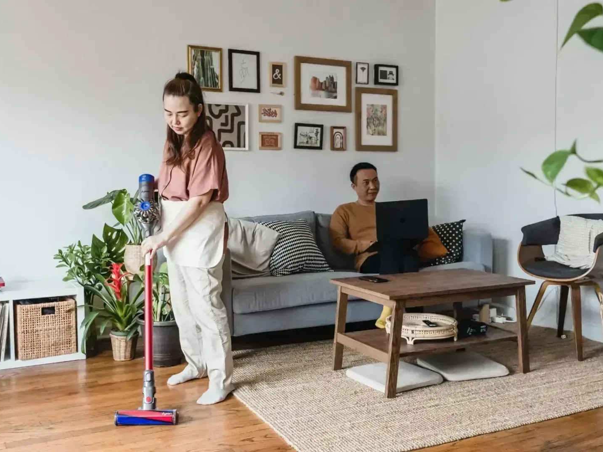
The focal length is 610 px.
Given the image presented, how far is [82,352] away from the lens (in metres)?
3.21

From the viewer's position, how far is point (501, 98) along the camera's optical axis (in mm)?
4233

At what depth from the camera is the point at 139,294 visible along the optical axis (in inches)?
131

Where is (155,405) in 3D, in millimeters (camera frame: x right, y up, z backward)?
(-583, -716, -2399)

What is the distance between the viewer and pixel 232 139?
400 cm

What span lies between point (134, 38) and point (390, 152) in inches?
80.0

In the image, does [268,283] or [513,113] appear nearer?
[268,283]

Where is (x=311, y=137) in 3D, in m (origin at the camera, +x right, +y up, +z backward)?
(0.07, 0.63, -4.29)

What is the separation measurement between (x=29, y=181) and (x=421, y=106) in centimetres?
292

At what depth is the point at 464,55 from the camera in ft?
14.9

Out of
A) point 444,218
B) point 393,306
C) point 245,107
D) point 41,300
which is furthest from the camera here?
point 444,218

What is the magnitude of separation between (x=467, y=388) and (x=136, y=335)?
1.72 metres

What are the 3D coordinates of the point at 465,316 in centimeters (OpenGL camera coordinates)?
(98, -54, -366)

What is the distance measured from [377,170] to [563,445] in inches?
106

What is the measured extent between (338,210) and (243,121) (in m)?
0.87

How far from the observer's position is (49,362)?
10.3 ft

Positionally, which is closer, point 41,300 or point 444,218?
point 41,300

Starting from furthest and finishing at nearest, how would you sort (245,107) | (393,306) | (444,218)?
(444,218), (245,107), (393,306)

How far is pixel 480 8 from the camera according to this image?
14.3 feet

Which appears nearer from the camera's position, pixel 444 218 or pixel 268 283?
pixel 268 283

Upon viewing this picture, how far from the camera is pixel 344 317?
303 centimetres

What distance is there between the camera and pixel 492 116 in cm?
431

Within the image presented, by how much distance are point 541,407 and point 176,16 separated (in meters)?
3.03
